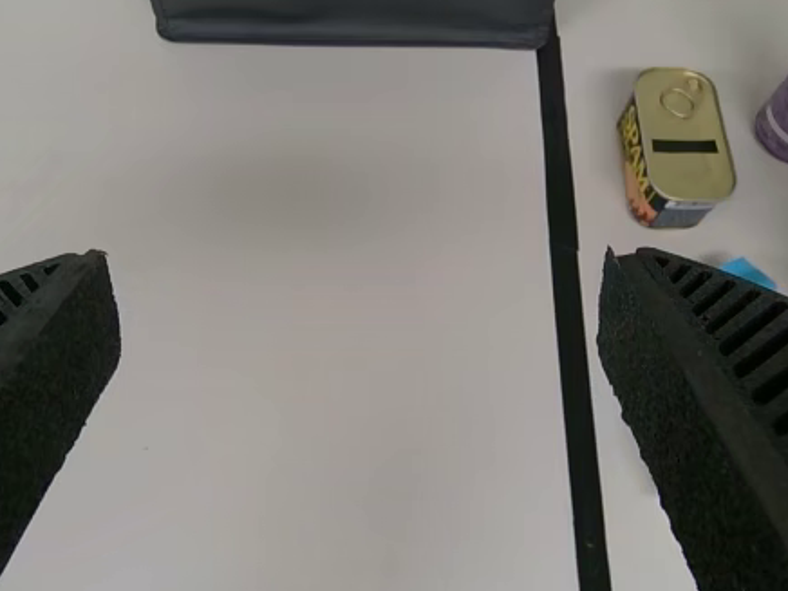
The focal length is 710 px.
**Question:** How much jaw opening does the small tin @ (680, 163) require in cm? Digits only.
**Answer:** 6.4

